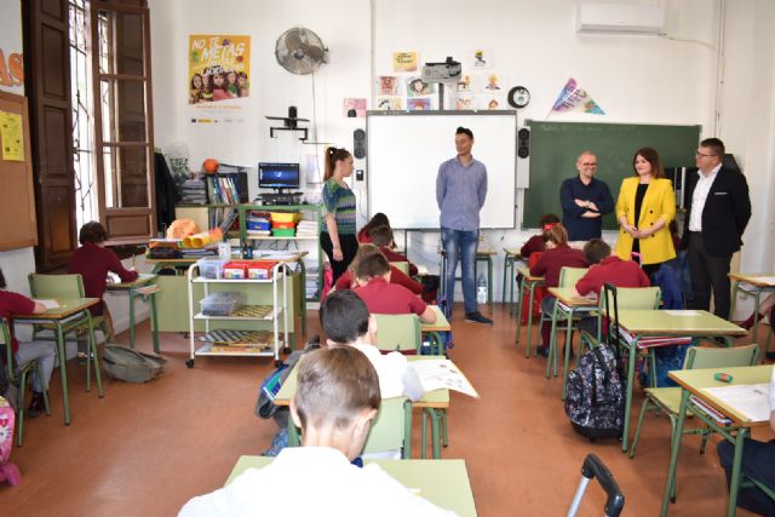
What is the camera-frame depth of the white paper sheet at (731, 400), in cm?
216.4
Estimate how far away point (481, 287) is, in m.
7.121
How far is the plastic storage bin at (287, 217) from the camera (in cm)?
626.2
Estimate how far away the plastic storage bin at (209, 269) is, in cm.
462.1
